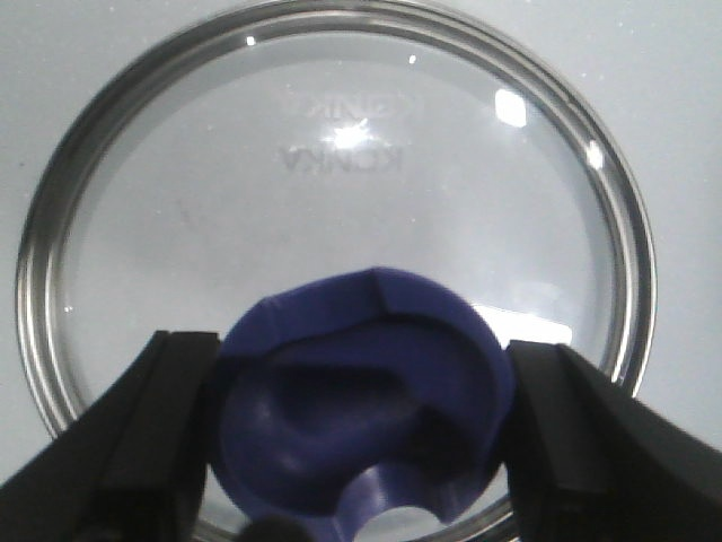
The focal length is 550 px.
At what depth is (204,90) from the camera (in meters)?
0.149

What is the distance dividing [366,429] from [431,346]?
1.7 cm

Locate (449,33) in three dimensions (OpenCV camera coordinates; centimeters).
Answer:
(2.3, -5.6, 14.8)

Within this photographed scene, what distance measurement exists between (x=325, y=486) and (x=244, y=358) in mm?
25

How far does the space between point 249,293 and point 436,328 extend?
0.086m

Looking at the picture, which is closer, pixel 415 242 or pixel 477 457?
pixel 477 457

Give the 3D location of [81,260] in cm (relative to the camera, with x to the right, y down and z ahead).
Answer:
(-7.9, 0.4, 15.7)

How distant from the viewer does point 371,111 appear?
0.153 m

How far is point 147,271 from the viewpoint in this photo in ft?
0.520

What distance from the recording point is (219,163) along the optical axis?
6.04 inches

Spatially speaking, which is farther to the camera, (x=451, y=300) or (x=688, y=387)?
(x=688, y=387)

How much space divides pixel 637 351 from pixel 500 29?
101 millimetres

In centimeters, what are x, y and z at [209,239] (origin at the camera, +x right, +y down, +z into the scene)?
(-4.3, -0.2, 15.8)

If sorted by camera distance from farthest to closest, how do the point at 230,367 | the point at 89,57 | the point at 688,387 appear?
the point at 688,387 → the point at 89,57 → the point at 230,367

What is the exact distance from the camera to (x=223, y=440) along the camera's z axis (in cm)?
8.8

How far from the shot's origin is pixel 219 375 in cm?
8.8

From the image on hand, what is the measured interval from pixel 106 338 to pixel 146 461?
0.099 metres

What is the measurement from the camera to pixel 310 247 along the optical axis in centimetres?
16.0

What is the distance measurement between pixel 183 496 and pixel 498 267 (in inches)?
4.39

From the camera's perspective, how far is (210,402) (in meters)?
0.089

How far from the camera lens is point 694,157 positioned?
0.528 feet

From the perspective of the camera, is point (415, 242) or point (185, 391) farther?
point (415, 242)

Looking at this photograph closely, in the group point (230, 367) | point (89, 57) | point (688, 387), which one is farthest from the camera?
point (688, 387)
